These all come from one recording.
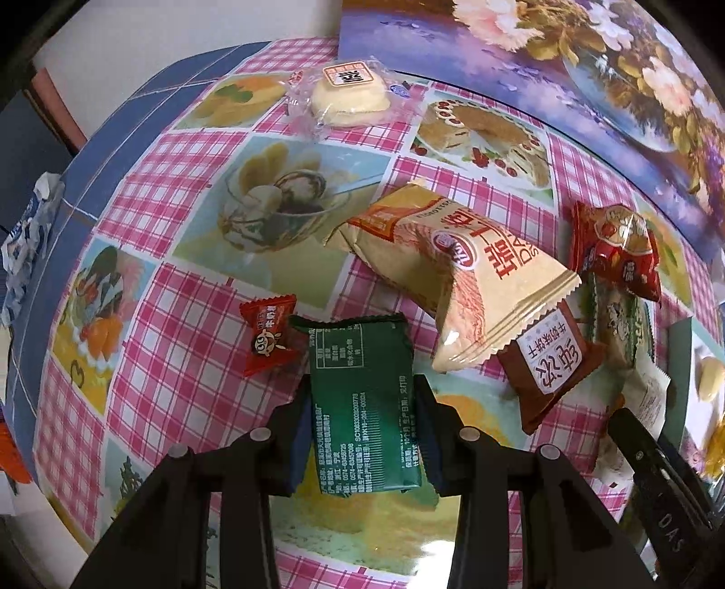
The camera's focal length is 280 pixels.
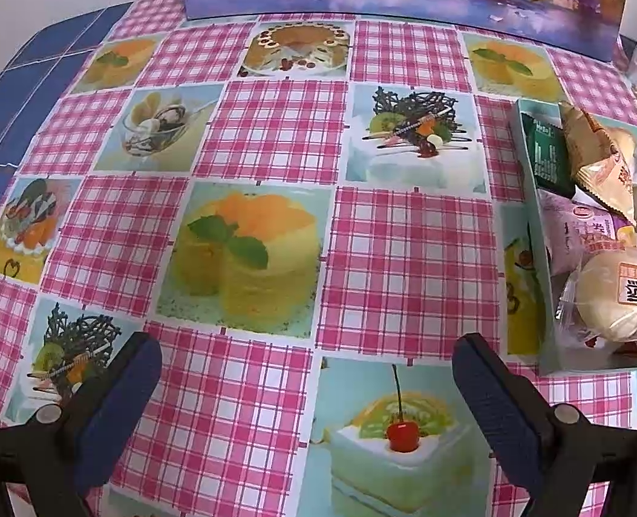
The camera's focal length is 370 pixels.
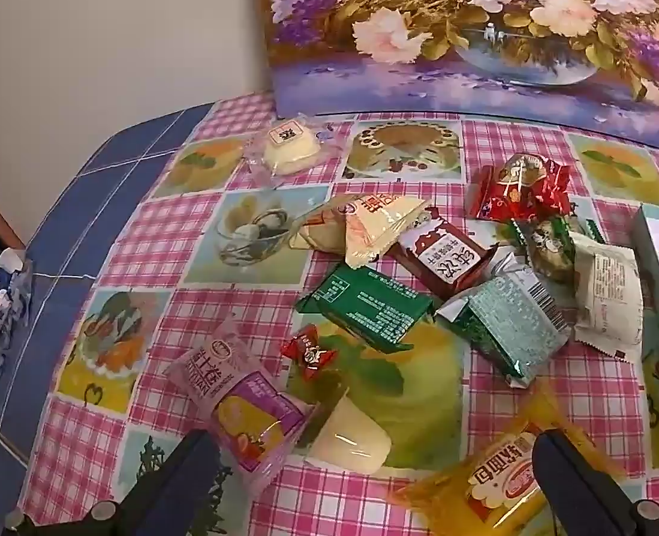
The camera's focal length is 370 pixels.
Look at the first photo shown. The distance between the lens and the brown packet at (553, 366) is 10.5 centimeters.
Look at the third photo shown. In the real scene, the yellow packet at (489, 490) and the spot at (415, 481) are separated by 5.9 centimeters, point to point.
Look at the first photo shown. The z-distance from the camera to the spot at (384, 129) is 17.9 centimeters.
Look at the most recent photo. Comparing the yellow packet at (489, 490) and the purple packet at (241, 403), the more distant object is the purple packet.
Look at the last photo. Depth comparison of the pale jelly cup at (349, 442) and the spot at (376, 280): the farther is the spot at (376, 280).
